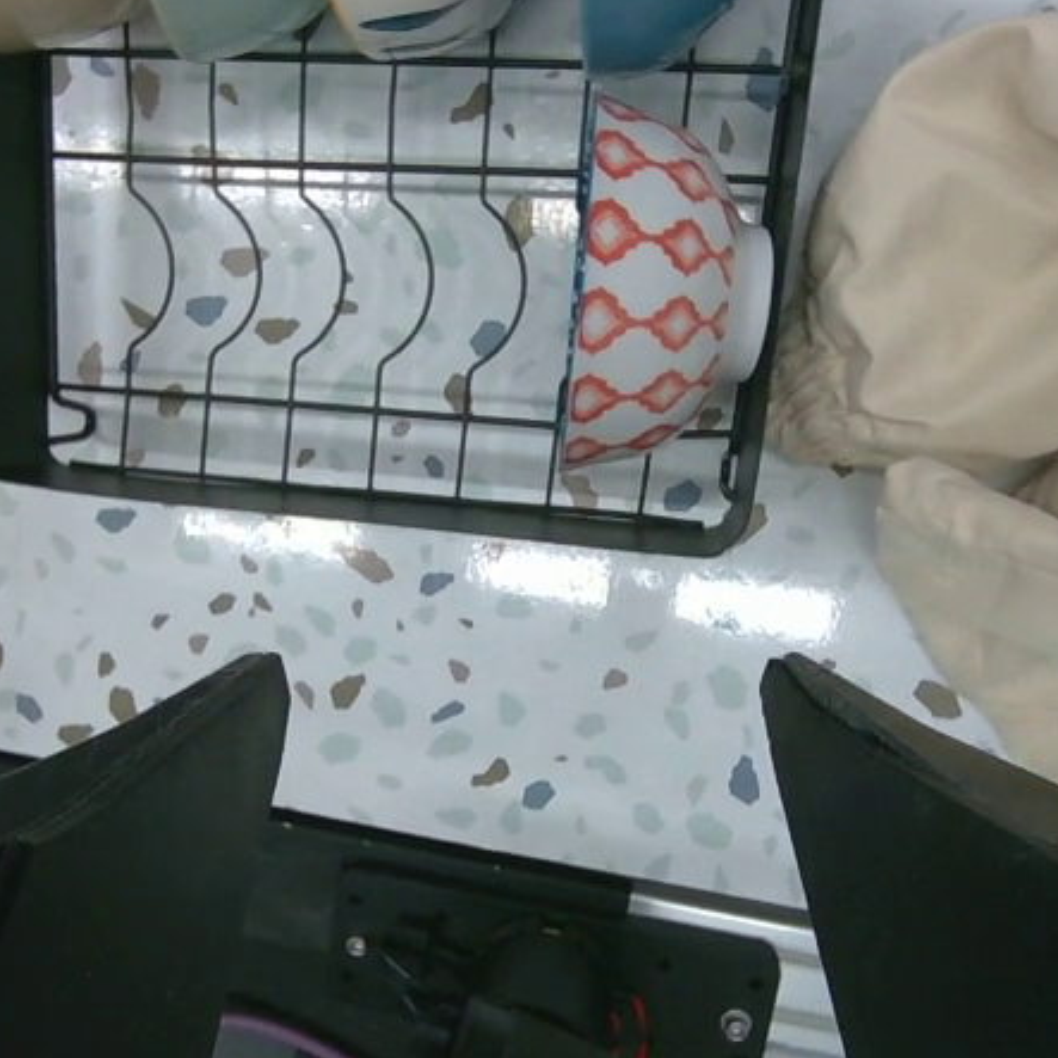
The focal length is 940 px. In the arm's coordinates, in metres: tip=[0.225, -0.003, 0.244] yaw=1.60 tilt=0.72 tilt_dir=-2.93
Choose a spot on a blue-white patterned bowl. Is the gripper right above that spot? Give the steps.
Blue-white patterned bowl: at (397, 13)
Spot straight below the gripper: (619, 502)
Error right in the image ≈ -0.062 m
Error up in the image ≈ 0.154 m
Image right, in the arm's axes = (cos(yaw), sin(yaw)) = (cos(1.60), sin(1.60)) = (-0.029, 1.000)
Image up, in the arm's axes = (-sin(yaw), cos(yaw)) = (-1.000, -0.029)
Move = error right · image right + error up · image up = -0.062 · (-0.029, 1.000) + 0.154 · (-1.000, -0.029) = (-0.152, -0.066) m
Goal = tip + move = (0.225, -0.003) + (-0.152, -0.066) = (0.073, -0.069) m
Length of the move = √((-0.152)² + (-0.066)²) = 0.166 m
Lined up (within 0.02 m)? 0.166 ≥ 0.02, so no
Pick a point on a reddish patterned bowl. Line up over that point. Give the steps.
Reddish patterned bowl: at (672, 271)
Spot straight below the gripper: (619, 502)
Error right in the image ≈ 0.020 m
Error up in the image ≈ 0.075 m
Image right, in the arm's axes = (cos(yaw), sin(yaw)) = (cos(1.60), sin(1.60)) = (-0.029, 1.000)
Image up, in the arm's axes = (-sin(yaw), cos(yaw)) = (-1.000, -0.029)
Move = error right · image right + error up · image up = 0.020 · (-0.029, 1.000) + 0.075 · (-1.000, -0.029) = (-0.076, 0.018) m
Goal = tip + move = (0.225, -0.003) + (-0.076, 0.018) = (0.149, 0.015) m
Length of the move = √((-0.076)² + 0.018²) = 0.078 m
Lined up already (within 0.02 m)? 0.078 ≥ 0.02, so no
